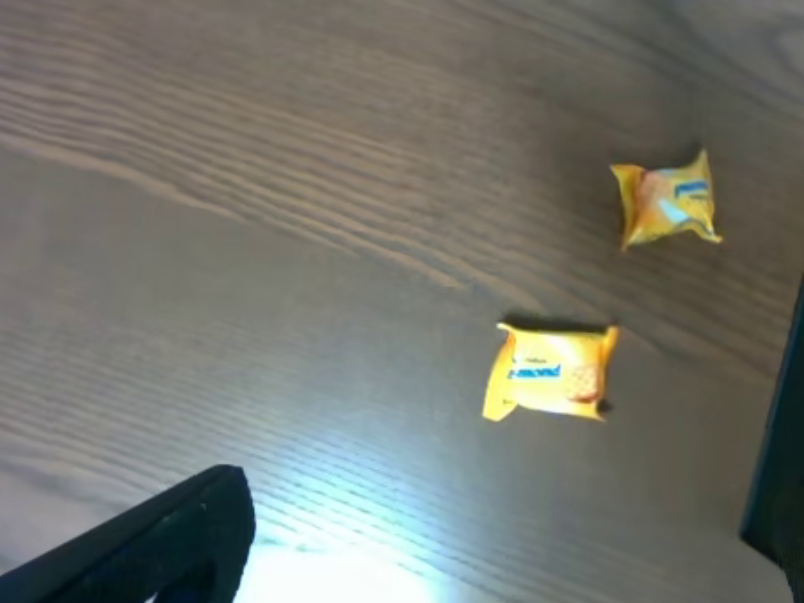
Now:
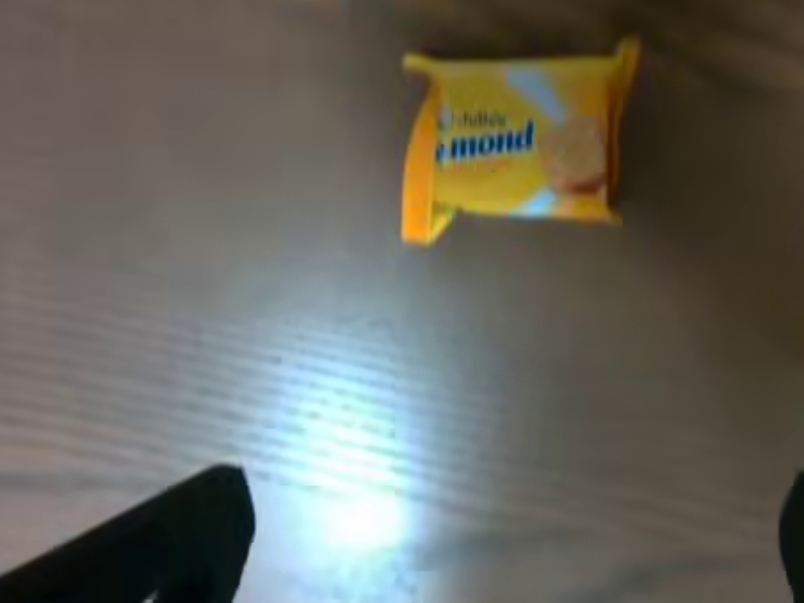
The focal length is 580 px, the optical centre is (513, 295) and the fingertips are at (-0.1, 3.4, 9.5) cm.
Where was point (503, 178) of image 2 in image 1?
[542, 390]
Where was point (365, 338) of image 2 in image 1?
[451, 471]
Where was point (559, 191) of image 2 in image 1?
[571, 400]
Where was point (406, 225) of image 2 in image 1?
[486, 409]
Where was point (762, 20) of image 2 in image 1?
[685, 319]
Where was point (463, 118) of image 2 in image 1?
[525, 358]
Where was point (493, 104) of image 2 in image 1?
[541, 352]
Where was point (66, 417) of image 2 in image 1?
[270, 497]
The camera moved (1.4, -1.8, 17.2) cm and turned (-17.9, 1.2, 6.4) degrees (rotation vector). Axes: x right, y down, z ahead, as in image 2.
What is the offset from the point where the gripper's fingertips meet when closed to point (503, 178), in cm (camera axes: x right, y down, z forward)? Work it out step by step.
In image 1: (542, 390)
Lens distortion: small
Corrected for the turn = (542, 390) rotated by (17.9, -1.2, -6.4) degrees = (530, 205)
Disparity in x = 530 − 503 = 27 px
Pixels from centre = 530 − 513 = 17 px
Depth = (focal length × move right − pixels from centre × move ahead) ÷ disparity = (580 × 1.4 − 17 × 17.2) ÷ 27 = (812 − 292.4) ÷ 27 = 519.6 ÷ 27 = 19.2 cm
Right of the camera = (x − centre x) × depth ÷ focal length = (503 − 513) × 19.2 ÷ 580 = -0.3 cm
Down from the camera = (y − centre y) × depth ÷ focal length = (178 − 295) × 19.2 ÷ 580 = -3.9 cm
From the fingertips = (right, down, depth) − fingertips = (-0.3, -3.9, 19.2) − (-0.1, 3.4, 9.5) = (-0.2, -7.3, 9.7) cm
If I closed now, would that point be between the fingertips? no
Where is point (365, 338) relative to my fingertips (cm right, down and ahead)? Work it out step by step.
In image 1: (451, 471)
Lens distortion: small
Corrected for the turn = (451, 471) rotated by (17.9, -1.2, -6.4) degrees = (451, 291)
Disparity in x = 451 − 365 = 86 px
Pixels from centre = 451 − 513 = -62 px
Depth = (focal length × move right − pixels from centre × move ahead) ÷ disparity = (580 × 1.4 − (-62) × 17.2) ÷ 86 = (812 − (-1066.4)) ÷ 86 = 1878.4 ÷ 86 = 21.8 cm
Right of the camera = (x − centre x) × depth ÷ focal length = (365 − 513) × 21.8 ÷ 580 = -5.6 cm
Down from the camera = (y − centre y) × depth ÷ focal length = (338 − 295) × 21.8 ÷ 580 = 1.6 cm
From the fingertips = (right, down, depth) − fingertips = (-5.6, 1.6, 21.8) − (-0.1, 3.4, 9.5) = (-5.5, -1.8, 12.3) cm
If I closed now, would that point be between the fingertips? no
